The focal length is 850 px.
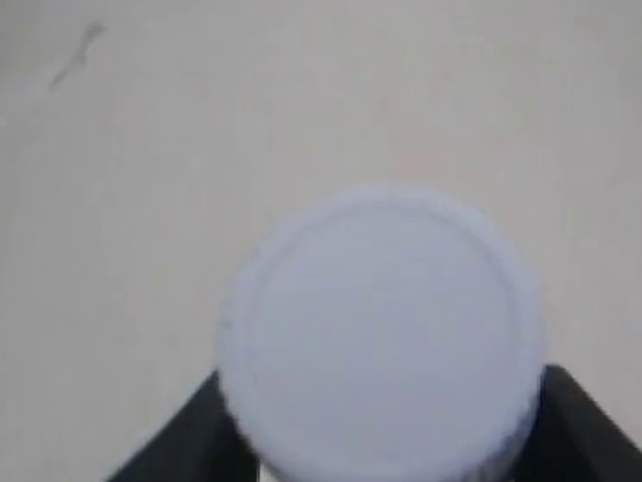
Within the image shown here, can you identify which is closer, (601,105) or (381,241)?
(381,241)

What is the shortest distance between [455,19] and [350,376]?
0.34 metres

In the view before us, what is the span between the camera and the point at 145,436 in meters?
0.31

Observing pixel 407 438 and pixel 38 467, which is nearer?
pixel 407 438

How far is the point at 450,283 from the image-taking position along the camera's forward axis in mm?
94

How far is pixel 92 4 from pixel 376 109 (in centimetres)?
15.8

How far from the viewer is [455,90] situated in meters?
0.37

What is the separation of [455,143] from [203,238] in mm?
113

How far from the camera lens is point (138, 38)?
1.349 feet

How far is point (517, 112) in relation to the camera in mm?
365

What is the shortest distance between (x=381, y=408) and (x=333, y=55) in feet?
1.05

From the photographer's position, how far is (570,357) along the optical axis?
307mm

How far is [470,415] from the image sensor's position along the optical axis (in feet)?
0.29

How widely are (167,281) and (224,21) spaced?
5.57 inches

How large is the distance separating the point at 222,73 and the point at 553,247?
171mm

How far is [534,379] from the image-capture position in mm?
90

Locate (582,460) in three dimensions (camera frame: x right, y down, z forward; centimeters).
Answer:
(2.8, 2.3, 8.9)

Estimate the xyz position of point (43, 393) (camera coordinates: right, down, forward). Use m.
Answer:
(-0.099, 0.054, 0.321)

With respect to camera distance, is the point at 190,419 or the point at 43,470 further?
the point at 43,470

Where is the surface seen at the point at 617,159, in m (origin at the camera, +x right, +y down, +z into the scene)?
(0.125, -0.034, 0.348)

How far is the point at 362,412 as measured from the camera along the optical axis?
0.09 m
